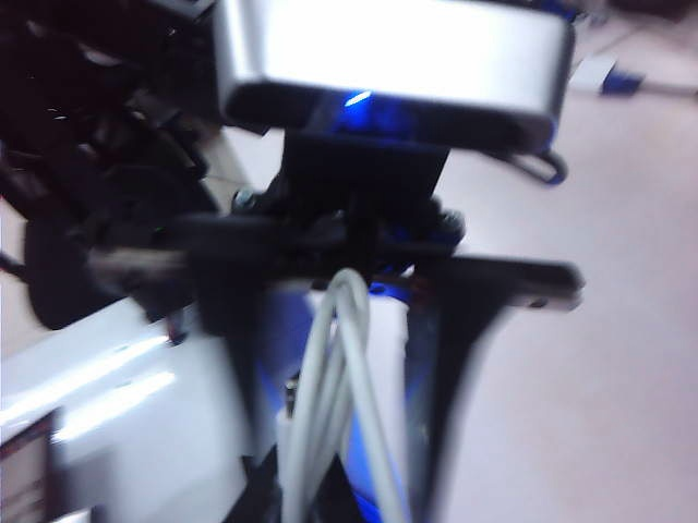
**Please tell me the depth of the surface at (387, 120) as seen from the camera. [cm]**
about 10.4 centimetres

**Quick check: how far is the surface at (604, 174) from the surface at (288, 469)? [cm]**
about 53.6 centimetres

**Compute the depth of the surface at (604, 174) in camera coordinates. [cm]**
about 52.9 centimetres

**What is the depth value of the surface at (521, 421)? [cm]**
about 40.1 centimetres

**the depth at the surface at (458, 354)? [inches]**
about 5.7 inches

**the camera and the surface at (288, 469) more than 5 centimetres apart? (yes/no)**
yes

